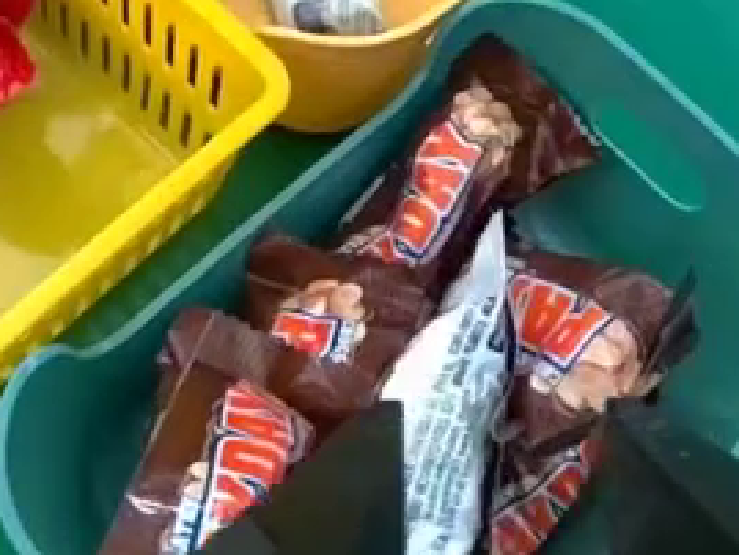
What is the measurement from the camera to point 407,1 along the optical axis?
0.257m

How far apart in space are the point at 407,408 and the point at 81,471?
0.067m

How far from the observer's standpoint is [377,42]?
0.185 meters

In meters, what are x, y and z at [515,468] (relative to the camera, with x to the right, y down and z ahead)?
(0.026, 0.034, 0.156)

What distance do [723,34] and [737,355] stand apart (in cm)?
12.9

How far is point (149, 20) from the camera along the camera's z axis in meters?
0.201

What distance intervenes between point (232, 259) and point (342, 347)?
0.096 ft

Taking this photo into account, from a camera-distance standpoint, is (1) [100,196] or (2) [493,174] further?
(1) [100,196]

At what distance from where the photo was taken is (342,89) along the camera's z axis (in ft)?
0.665

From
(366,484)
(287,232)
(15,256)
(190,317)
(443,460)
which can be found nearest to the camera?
(366,484)

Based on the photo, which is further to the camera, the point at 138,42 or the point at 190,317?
the point at 138,42

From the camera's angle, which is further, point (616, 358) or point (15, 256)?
point (15, 256)

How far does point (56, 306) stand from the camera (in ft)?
0.530

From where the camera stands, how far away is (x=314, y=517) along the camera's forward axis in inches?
2.88

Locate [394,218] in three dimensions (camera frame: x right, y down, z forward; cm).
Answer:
(0.6, -1.3, 19.5)

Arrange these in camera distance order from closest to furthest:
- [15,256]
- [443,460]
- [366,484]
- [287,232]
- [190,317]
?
[366,484] → [443,460] → [190,317] → [287,232] → [15,256]

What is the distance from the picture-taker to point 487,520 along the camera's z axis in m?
0.153

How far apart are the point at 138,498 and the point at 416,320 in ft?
0.216

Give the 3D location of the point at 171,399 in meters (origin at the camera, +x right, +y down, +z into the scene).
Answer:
(-0.035, 0.022, 0.160)

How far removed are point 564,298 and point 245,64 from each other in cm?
8.0

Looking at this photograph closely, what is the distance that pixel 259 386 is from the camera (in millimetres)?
169

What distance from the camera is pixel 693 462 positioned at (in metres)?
0.083

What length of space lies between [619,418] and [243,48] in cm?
11.4
